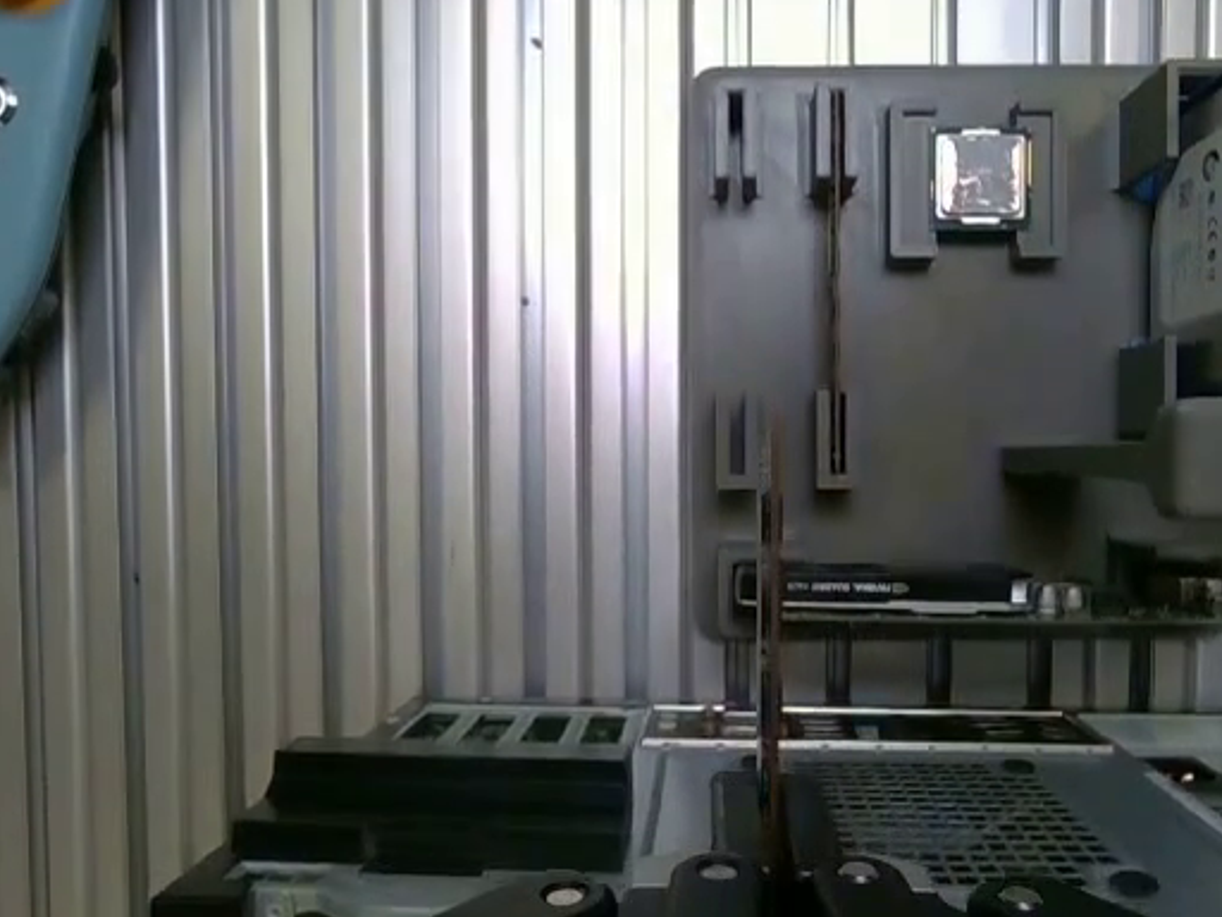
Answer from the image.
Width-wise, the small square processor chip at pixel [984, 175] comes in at 3.5 cm.
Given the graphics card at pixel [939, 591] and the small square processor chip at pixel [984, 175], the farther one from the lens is the small square processor chip.
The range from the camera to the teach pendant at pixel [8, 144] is 32.0 cm.
